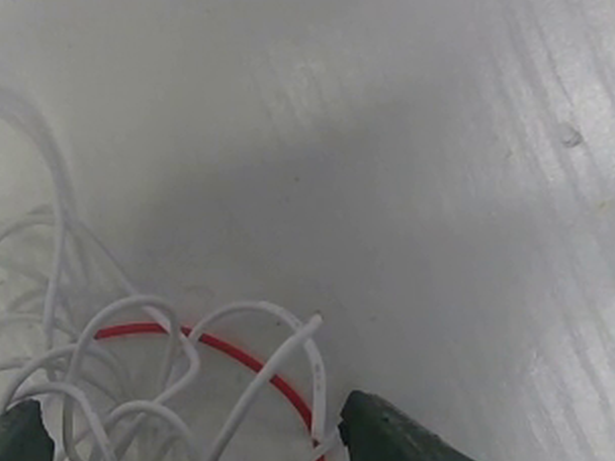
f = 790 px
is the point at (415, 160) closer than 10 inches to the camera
yes
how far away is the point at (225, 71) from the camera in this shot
That's 14.5 centimeters.
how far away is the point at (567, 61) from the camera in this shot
That's 13.8 centimeters.
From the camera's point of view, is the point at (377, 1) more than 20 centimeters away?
no
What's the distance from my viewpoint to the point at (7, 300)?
Somewhere near 15.8 centimeters.
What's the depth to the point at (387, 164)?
Approximately 14.4 centimeters.
